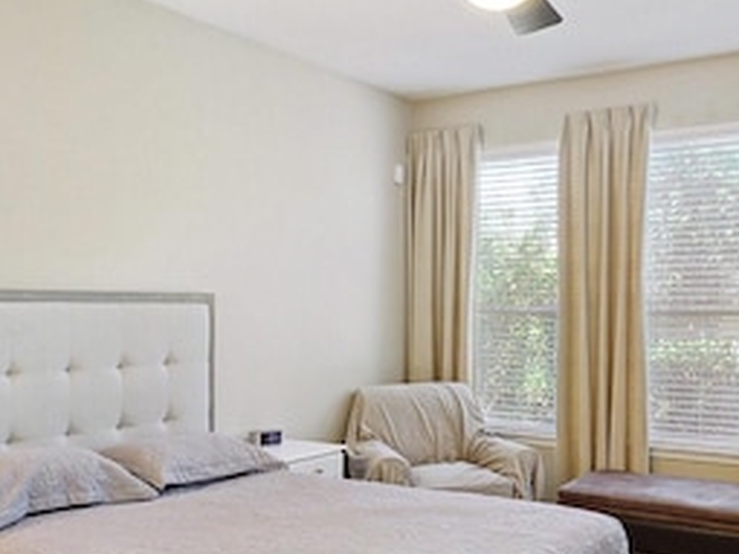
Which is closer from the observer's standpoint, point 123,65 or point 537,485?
point 123,65

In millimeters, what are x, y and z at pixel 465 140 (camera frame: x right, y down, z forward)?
(643, -894, 5666)

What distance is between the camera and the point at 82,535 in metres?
2.66

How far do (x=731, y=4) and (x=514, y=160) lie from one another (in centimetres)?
184

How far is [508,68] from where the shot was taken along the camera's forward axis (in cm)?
509

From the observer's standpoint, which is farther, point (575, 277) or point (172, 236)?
point (575, 277)

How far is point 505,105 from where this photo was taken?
5.58 m

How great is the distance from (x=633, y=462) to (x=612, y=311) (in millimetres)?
892

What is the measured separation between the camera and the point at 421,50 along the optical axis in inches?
187

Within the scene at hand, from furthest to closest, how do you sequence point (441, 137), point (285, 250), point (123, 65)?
point (441, 137) → point (285, 250) → point (123, 65)

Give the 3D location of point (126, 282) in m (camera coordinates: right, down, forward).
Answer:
(-1.11, 0.03, 3.96)

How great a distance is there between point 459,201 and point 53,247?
283 centimetres

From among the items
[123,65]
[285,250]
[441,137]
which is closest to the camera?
[123,65]

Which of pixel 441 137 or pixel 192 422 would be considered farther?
pixel 441 137

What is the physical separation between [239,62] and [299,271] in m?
1.20

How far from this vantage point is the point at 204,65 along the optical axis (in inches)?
172

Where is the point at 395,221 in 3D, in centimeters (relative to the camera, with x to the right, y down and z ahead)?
(19, -37, 582)

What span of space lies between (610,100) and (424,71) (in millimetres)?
1139

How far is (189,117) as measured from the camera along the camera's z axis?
14.1 feet

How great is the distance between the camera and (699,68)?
4873 mm

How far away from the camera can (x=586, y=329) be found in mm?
5106

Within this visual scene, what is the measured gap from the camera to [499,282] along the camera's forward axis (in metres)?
5.62

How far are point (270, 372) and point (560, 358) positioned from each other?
5.91ft
